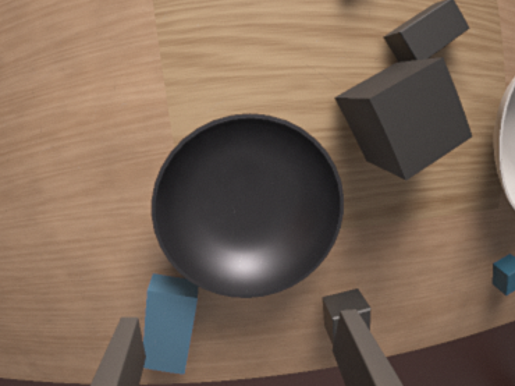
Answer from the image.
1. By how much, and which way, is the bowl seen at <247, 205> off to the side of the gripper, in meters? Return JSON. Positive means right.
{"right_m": 0.016}
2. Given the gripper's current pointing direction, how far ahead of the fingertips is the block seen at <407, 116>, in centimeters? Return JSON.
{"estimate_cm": 10.9}
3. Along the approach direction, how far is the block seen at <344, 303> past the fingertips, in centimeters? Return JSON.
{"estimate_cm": 15.6}
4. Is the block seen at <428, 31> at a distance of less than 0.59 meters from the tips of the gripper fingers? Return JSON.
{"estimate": true}
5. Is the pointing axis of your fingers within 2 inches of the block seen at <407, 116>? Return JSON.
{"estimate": false}
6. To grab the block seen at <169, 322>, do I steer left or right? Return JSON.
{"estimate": "left"}
